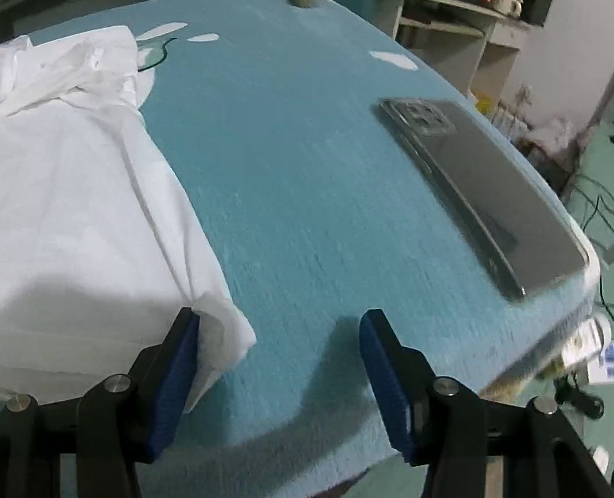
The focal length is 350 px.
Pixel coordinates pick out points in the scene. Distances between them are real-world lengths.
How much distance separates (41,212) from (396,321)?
184mm

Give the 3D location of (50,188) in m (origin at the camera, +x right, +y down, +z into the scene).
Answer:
(-0.144, -0.033, 0.157)

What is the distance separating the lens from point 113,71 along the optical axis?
9.41 inches

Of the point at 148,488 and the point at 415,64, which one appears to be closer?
the point at 148,488

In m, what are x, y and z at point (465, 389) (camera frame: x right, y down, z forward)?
(0.040, 0.036, 0.077)

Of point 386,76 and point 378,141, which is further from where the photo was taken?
point 386,76

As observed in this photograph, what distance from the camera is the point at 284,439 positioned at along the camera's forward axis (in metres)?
0.109

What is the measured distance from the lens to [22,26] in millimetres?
617

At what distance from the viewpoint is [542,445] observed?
0.056 meters

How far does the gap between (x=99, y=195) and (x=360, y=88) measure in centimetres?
20.5

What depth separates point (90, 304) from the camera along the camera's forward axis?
4.83 inches

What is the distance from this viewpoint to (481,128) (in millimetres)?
227

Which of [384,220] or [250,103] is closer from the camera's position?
[384,220]

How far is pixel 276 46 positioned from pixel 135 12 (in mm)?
255

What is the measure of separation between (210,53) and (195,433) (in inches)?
11.67

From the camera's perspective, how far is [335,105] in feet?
0.768

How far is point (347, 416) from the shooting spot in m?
0.116
